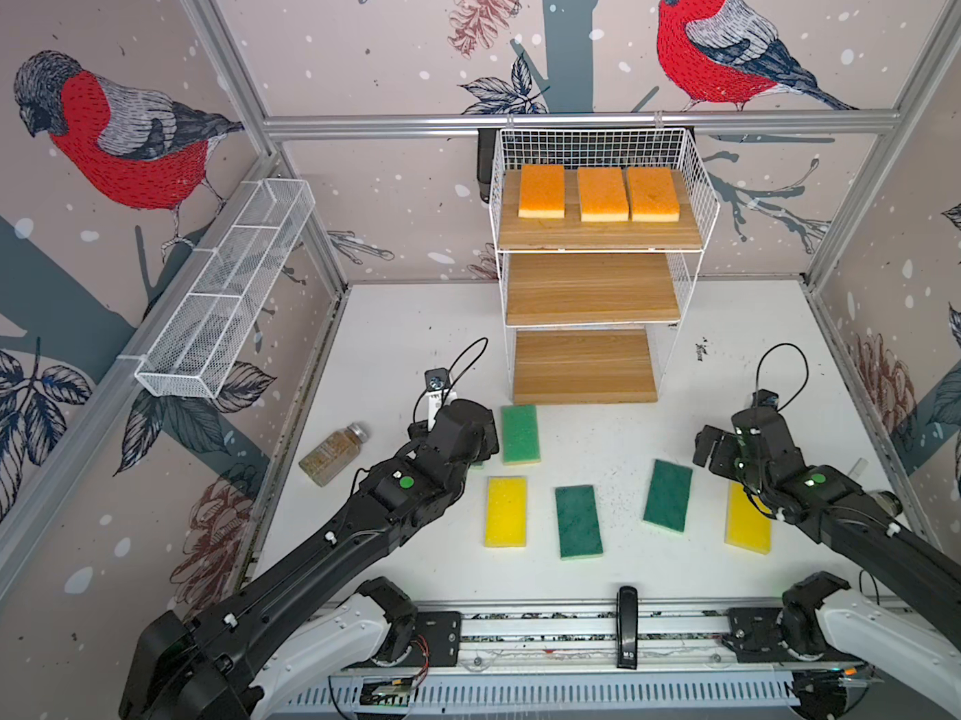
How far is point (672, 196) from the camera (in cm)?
74.6
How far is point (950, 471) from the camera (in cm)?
84.3
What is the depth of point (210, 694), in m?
0.377
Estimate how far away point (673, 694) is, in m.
0.705
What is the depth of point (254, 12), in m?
0.815
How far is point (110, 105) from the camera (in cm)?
65.2
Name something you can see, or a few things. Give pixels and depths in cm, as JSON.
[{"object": "orange sponge", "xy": [653, 197], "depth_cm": 74.7}, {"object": "black handle on rail", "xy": [626, 601], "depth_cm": 75.0}, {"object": "bottom wooden shelf board", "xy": [551, 367], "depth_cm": 106.0}]
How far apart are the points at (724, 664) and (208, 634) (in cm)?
66.5
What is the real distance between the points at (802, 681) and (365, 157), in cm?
117.5
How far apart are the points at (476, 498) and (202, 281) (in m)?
0.558
